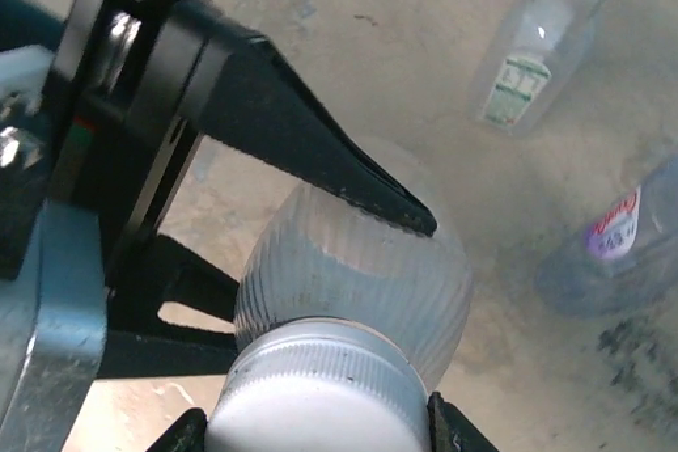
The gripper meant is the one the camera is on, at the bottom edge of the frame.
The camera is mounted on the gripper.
- Need the vertical delta between the gripper's pointing axis and the plain bottle located at (539, 43) in end-effector coordinates. Answer in inches. Return JSON. Use signs: + is down.
- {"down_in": -1.7}
- How far must the end effector move forward until its tips are level with the plain bottle located at (539, 43), in inches? Return JSON.
- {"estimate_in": 11.1}
- Tell the distance of the fingers tips to the white cap located at (318, 436). Answer in inches. Return JSON.
- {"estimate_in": 0.5}
